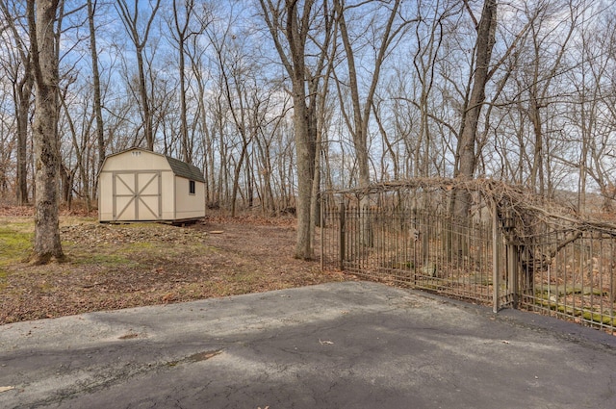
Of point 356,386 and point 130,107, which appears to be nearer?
point 356,386

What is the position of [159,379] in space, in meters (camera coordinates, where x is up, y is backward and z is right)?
(-1.42, -2.83, -1.21)

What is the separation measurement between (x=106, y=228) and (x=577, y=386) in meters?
12.0

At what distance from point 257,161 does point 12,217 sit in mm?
18471

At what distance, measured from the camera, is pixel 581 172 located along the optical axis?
18.5 m

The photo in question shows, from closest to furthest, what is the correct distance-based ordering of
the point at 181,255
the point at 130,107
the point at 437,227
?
the point at 437,227
the point at 181,255
the point at 130,107

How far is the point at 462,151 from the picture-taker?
10.5m

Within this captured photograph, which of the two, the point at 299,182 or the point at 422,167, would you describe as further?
the point at 422,167

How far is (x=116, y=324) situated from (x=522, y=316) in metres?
5.30

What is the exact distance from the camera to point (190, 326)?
421cm

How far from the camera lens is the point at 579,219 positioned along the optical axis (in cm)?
436

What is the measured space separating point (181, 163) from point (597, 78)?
18713mm

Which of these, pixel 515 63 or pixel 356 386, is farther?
pixel 515 63

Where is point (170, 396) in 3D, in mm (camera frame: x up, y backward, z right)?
(-1413, -2570, -1012)

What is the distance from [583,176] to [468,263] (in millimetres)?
16908

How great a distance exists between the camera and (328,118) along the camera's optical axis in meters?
27.0

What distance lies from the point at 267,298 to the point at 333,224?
4.12 meters

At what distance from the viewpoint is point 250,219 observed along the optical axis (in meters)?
20.8

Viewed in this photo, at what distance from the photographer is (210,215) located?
2312 centimetres

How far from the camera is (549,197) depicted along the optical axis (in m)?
5.30

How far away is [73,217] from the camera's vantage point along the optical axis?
48.9 ft

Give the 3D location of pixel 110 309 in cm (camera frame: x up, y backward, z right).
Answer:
(-149, -493, -280)

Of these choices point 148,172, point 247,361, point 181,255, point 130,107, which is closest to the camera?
point 247,361
